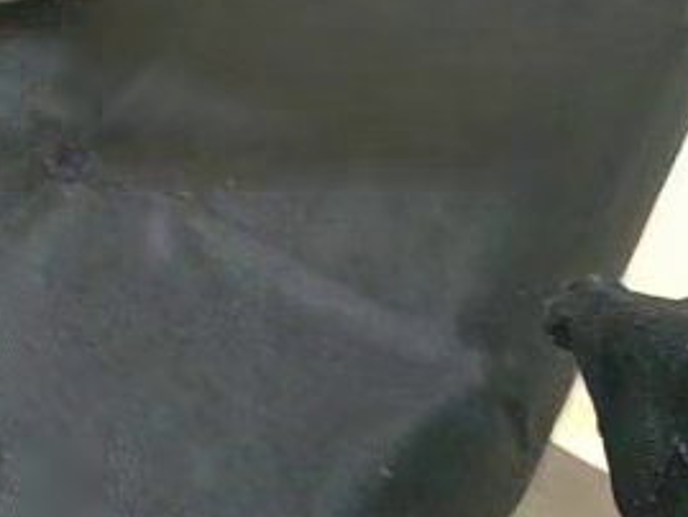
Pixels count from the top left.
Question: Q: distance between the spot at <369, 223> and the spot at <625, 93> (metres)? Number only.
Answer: 0.071

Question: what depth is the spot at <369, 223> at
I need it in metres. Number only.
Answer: 0.183

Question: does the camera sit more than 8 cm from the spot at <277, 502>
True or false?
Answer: True

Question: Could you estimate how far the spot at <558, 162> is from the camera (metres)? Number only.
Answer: 0.204

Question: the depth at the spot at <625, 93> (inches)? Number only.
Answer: 8.7

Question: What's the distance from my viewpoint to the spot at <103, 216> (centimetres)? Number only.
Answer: 17.1

